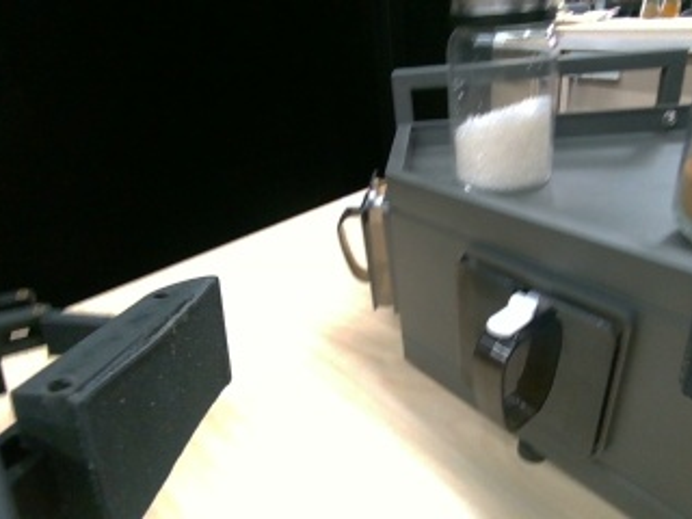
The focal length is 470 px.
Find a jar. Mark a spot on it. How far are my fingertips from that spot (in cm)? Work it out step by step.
Where the fingertips would meet: at (444, 295), depth ≈ 11.2 cm
Jar: at (502, 46), depth ≈ 22.3 cm
Ahead = object depth - fingertip depth = 22.3 - 11.2 = 11.1 cm
Right of the fingertips ≈ 3.7 cm
Down from the fingertips ≈ -11.1 cm
Total distance = √(ahead² + right² + down²) = √(11.1² + 3.7² + (-11.1)²) = 16.1 cm
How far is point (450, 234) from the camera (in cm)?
22.7
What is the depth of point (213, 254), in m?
0.50
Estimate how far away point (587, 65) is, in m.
0.36
